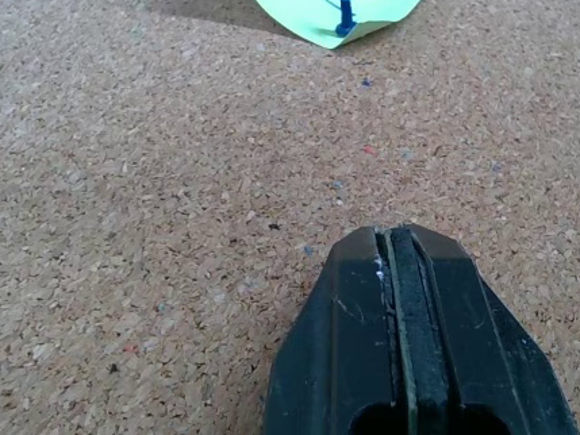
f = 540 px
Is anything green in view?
Yes, a green piece of paper is partly in view at the top.
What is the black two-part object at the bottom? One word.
Gripper
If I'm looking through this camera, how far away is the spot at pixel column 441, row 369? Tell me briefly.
About 0.06 m from the camera.
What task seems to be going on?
Probably handling a pinned paper note
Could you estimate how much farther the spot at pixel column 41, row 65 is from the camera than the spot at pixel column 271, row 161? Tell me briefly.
About 0.03 m further away.
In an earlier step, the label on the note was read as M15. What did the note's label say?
It said M15
